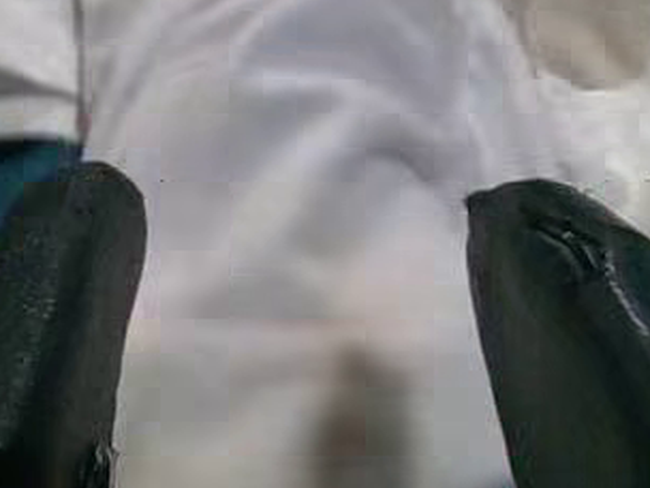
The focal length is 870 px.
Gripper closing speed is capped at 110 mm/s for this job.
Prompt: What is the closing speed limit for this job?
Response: The closing speed is limited to 110 mm/s.

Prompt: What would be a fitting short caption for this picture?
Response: Rumpled white fabric between dark gripper fingers

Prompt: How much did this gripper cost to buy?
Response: I can't tell what the gripper cost from a photo.

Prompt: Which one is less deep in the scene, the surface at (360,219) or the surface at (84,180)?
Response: the surface at (84,180)

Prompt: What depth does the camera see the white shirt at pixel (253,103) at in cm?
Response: 16 centimetres

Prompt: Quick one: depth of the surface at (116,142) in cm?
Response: 17 centimetres

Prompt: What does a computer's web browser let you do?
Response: A web browser lets you open and view websites.

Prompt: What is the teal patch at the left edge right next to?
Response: It is next to the gripper finger on the left.

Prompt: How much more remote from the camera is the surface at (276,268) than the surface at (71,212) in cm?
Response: 6 centimetres

